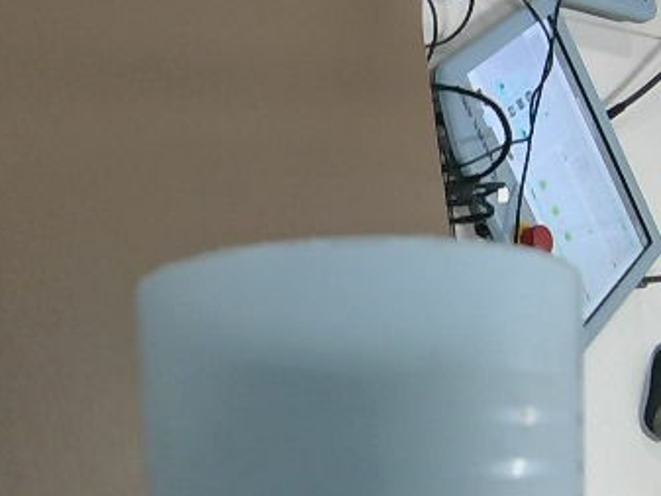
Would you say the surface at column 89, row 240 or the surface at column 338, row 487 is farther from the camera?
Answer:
The surface at column 89, row 240.
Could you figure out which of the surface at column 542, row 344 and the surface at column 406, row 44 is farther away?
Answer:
The surface at column 406, row 44.
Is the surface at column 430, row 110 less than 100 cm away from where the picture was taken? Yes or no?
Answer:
Yes.
